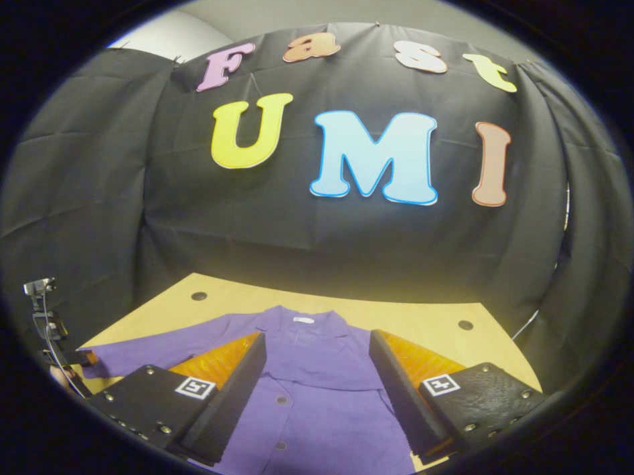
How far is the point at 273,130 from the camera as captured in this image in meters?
0.56

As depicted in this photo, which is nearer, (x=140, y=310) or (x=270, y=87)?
(x=140, y=310)

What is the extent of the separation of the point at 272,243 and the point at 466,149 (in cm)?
66.3

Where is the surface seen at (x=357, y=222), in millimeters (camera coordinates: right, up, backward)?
(111, 46, -572)

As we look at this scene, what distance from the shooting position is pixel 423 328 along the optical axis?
46.3 cm

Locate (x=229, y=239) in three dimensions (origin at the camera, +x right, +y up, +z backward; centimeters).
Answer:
(-28.6, -0.5, -66.6)

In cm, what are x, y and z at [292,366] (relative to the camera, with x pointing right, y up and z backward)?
(-4.7, -27.3, -33.3)

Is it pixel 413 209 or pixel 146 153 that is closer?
pixel 413 209

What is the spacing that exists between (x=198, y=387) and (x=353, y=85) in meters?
0.74

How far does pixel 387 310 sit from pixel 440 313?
16.7 cm

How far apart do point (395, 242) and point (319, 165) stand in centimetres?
32.0

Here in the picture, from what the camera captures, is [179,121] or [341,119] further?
[179,121]

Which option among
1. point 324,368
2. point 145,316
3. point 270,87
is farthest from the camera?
point 270,87

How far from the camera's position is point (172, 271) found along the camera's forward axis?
77.2 cm

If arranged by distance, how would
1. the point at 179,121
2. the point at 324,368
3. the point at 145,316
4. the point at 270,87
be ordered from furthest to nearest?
1. the point at 179,121
2. the point at 270,87
3. the point at 145,316
4. the point at 324,368

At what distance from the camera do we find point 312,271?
64.0cm

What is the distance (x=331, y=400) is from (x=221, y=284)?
1.808 feet

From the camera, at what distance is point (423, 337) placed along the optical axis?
0.43 meters

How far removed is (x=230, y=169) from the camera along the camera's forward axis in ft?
2.01

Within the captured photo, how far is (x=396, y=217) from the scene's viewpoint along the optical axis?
0.55 meters

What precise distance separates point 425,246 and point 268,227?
1.528 ft

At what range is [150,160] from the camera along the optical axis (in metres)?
0.68

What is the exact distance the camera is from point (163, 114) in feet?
2.15
